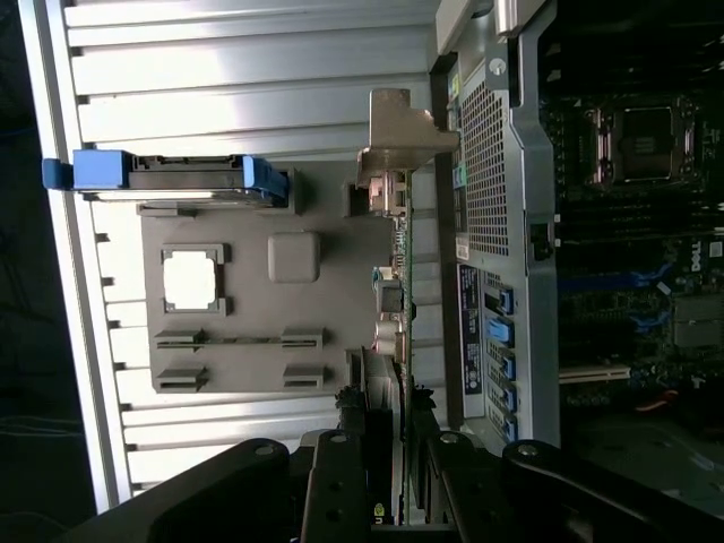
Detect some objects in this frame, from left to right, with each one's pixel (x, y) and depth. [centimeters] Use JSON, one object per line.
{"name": "open metal computer case", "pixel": [586, 174], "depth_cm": 37.9}
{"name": "black computer motherboard", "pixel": [634, 125], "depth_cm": 37.3}

